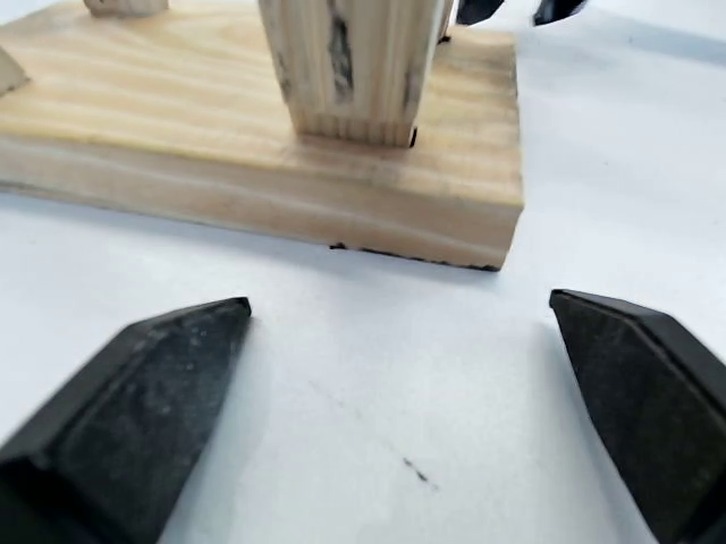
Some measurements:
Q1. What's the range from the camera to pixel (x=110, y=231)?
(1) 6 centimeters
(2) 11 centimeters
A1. 2

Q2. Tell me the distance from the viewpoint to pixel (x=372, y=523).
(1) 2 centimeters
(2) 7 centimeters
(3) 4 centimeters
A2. 2

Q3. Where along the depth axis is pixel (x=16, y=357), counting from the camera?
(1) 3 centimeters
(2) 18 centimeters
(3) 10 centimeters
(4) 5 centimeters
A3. 3

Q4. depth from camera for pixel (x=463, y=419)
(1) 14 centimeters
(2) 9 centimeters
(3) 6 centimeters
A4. 2

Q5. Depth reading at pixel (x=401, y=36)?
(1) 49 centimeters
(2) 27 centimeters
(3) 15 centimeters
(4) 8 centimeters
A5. 4

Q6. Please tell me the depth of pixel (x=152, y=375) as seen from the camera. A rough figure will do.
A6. 6 centimeters

